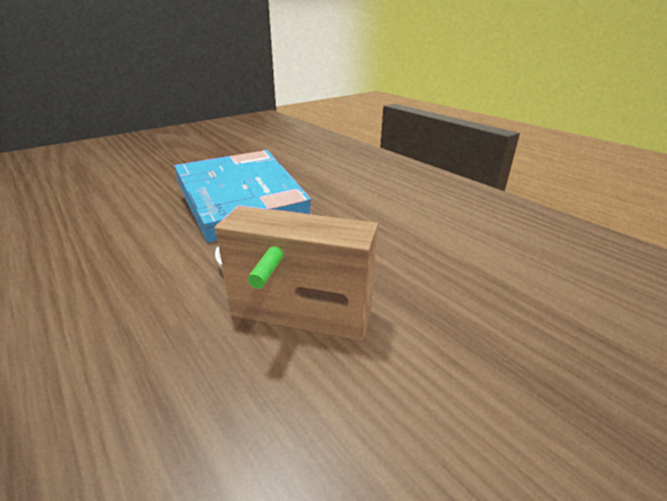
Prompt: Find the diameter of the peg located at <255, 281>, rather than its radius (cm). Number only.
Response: 1

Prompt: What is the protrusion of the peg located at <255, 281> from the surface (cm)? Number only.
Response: 3

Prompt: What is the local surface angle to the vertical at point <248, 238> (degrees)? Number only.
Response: 1

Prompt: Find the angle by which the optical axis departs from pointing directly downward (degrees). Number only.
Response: 58

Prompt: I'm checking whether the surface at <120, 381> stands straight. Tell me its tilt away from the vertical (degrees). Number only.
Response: 90

